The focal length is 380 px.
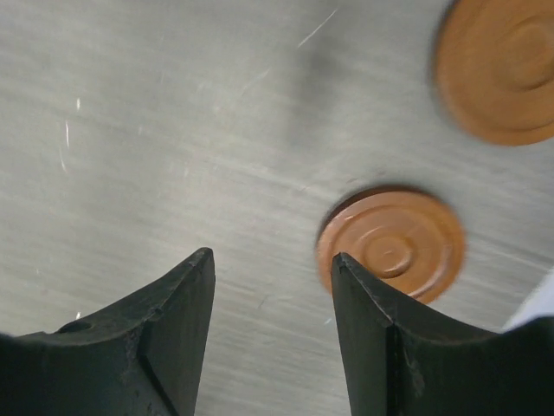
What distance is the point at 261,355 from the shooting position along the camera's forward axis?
0.348m

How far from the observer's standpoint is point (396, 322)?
0.246ft

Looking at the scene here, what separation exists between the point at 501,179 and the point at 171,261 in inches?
10.12

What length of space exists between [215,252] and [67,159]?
0.129 metres

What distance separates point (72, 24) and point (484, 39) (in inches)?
9.86

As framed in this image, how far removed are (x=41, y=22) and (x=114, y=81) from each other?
54 mm

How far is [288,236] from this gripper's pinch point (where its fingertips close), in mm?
142

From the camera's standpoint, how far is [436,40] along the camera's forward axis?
0.225 metres

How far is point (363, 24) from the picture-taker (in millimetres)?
224

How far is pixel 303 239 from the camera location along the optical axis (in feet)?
0.956

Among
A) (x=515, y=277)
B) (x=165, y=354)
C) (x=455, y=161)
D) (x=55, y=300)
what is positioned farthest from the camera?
(x=55, y=300)

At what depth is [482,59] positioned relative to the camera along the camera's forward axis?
0.722ft

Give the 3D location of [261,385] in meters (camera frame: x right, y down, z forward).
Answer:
(-0.015, 0.175, 0.365)

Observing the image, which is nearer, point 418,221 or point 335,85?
point 335,85

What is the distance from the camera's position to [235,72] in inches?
9.48

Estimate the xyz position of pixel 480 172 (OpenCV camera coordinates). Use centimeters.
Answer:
(14.2, -2.4, 25.9)

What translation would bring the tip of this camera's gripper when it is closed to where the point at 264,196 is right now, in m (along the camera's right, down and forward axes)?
(-0.007, -0.028, 0.128)

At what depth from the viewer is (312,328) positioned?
1.081 ft

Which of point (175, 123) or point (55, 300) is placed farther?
point (55, 300)

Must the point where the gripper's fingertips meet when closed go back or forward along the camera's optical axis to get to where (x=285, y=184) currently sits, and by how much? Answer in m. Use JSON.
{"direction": "forward", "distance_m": 0.123}

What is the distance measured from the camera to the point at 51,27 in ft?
0.776

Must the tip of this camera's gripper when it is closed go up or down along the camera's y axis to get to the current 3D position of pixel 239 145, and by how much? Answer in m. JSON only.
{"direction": "up", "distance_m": 0.064}

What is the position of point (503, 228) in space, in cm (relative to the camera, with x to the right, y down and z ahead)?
(16.9, 1.5, 27.5)

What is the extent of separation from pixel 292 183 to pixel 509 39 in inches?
6.21

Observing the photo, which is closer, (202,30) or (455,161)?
(202,30)

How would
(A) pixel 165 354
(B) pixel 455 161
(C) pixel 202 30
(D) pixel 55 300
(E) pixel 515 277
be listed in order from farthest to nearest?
(D) pixel 55 300 → (E) pixel 515 277 → (B) pixel 455 161 → (C) pixel 202 30 → (A) pixel 165 354

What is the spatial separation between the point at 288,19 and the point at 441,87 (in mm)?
101
